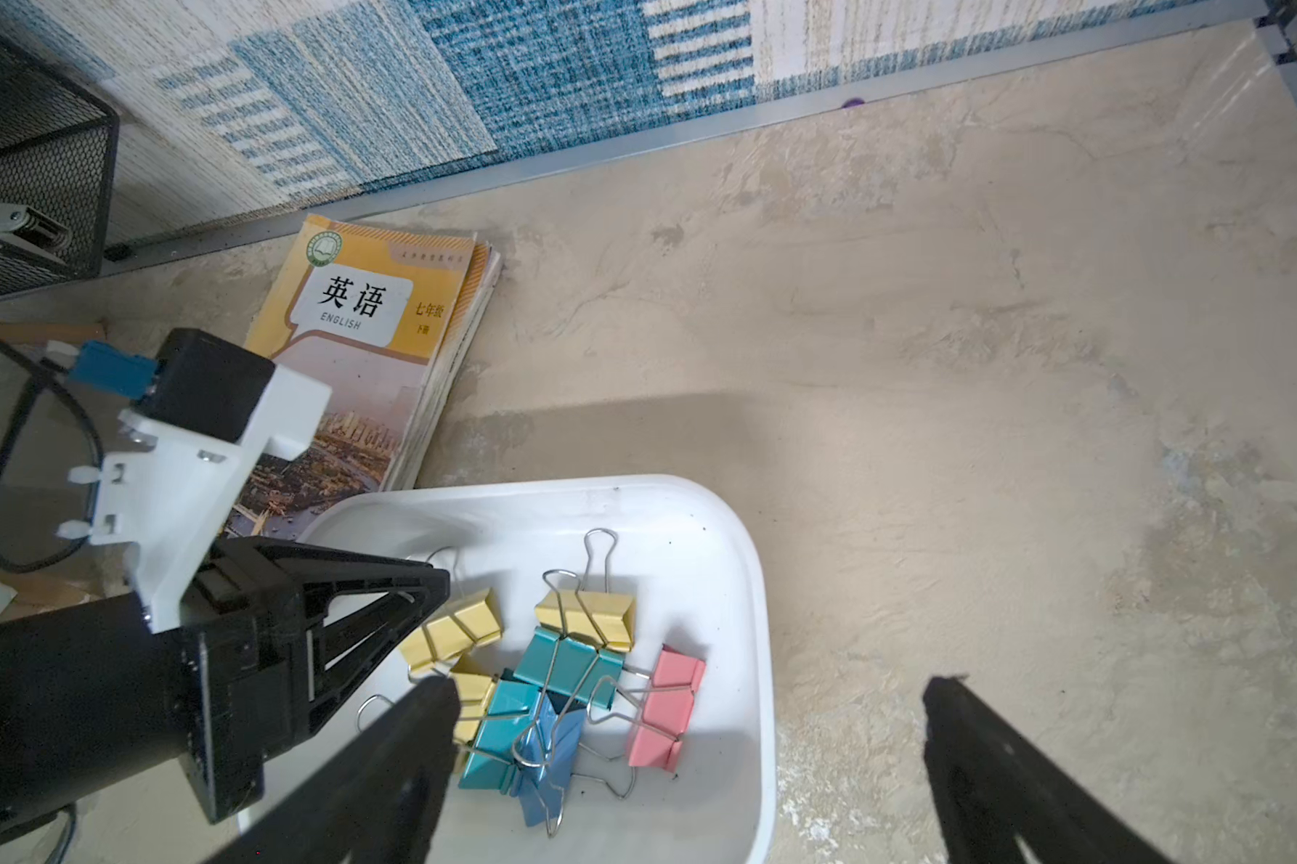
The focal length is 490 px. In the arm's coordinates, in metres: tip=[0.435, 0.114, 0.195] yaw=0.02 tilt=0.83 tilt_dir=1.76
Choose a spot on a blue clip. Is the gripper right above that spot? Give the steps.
Blue clip: pixel (578, 666)
Going straight down, the gripper lands at: (751, 657)
Gap right in the image ≈ -0.090 m
Gap up in the image ≈ -0.005 m
Image right, in the arm's axes = (cos(yaw), sin(yaw)) = (cos(0.02), sin(0.02)) = (1.000, 0.020)
Image up, in the arm's axes = (-sin(yaw), cos(yaw)) = (-0.020, 1.000)
Move = gap right × image right + gap up × image up = -0.090 × (1.000, 0.020) + (-0.005) × (-0.020, 1.000) = (-0.090, -0.007) m
New position = tip + move = (0.435, 0.114) + (-0.090, -0.007) = (0.345, 0.107) m
Length of the move = √((-0.090)² + (-0.007)²) = 0.090 m
Lined up (within 0.02 m)? 0.090 ≥ 0.02, so no
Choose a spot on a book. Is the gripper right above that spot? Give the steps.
Book: pixel (375, 303)
Going straight down, the gripper lands at: (751, 657)
Gap right in the image ≈ -0.264 m
Gap up in the image ≈ 0.217 m
Image right, in the arm's axes = (cos(yaw), sin(yaw)) = (cos(0.02), sin(0.02)) = (1.000, 0.020)
Image up, in the arm's axes = (-sin(yaw), cos(yaw)) = (-0.020, 1.000)
Move = gap right × image right + gap up × image up = -0.264 × (1.000, 0.020) + 0.217 × (-0.020, 1.000) = (-0.268, 0.212) m
New position = tip + move = (0.435, 0.114) + (-0.268, 0.212) = (0.167, 0.326) m
Length of the move = √((-0.268)² + 0.212²) = 0.342 m
Lined up (within 0.02 m)? 0.342 ≥ 0.02, so no
